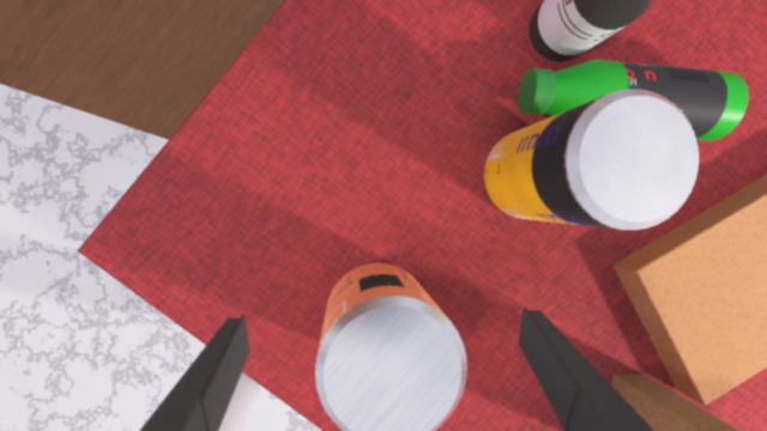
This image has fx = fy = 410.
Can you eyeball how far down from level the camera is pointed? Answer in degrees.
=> 84
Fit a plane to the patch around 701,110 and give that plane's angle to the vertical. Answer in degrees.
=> 66
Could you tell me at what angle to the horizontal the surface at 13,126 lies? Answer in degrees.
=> 0
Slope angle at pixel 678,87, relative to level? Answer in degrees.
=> 8
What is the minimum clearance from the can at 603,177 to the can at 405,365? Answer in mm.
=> 81
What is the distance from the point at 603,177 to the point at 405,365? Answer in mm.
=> 126
